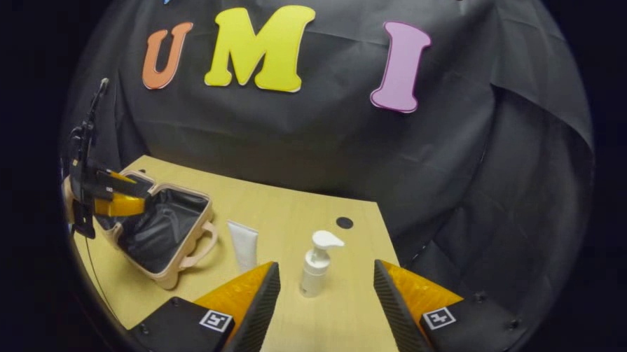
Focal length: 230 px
What is the distance between the camera and the spot at pixel 218,142? Answer in a sentence.
By my estimate, the spot at pixel 218,142 is 77.3 centimeters from the camera.

So how far away from us is the spot at pixel 288,127 in this picture? Answer in a sentence.
The depth at the spot at pixel 288,127 is 73.1 centimeters.

How far into the scene is the spot at pixel 269,99, counting from the camera? Answer in a sentence.
In camera coordinates, the spot at pixel 269,99 has a depth of 69.4 centimeters.

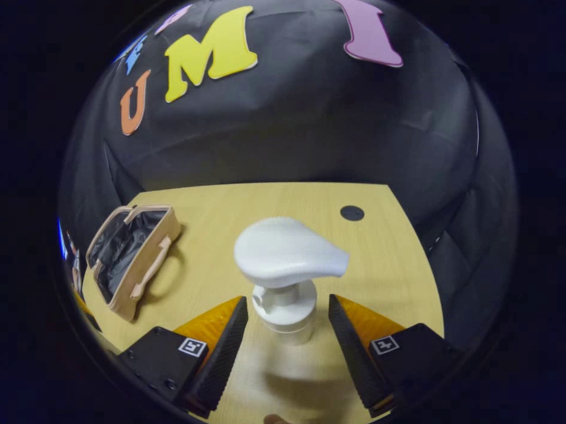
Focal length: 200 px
What is the distance between the camera and the spot at pixel 451,192? Answer in a sentence.
By my estimate, the spot at pixel 451,192 is 54.8 centimeters from the camera.

So how far away from us is the spot at pixel 273,179 in this picture? Answer in a sentence.
The depth at the spot at pixel 273,179 is 63.9 centimeters.

How far into the scene is the spot at pixel 203,365, counting from the camera? Answer in a sentence.
In camera coordinates, the spot at pixel 203,365 has a depth of 5.6 centimeters.

